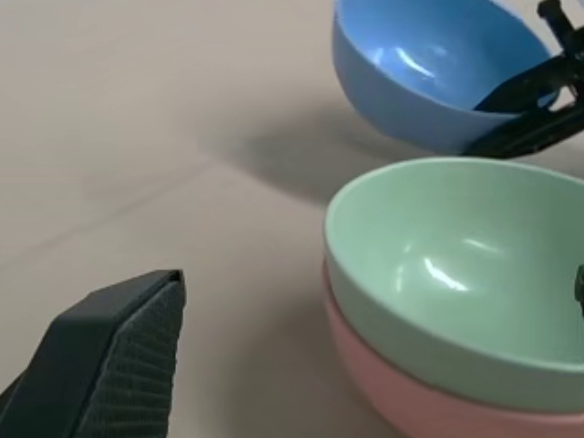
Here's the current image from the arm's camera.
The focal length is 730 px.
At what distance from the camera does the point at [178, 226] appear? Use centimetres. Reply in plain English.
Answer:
Roughly 38.3 cm from the viewpoint.
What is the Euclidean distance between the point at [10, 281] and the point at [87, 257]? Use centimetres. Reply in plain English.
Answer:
I get 3.7 cm.
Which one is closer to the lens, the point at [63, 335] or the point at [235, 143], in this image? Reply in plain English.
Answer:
The point at [63, 335] is closest.
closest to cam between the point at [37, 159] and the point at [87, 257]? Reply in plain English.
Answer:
It's the point at [87, 257].
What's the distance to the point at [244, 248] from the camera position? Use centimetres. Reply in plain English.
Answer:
Somewhere near 36.4 cm.
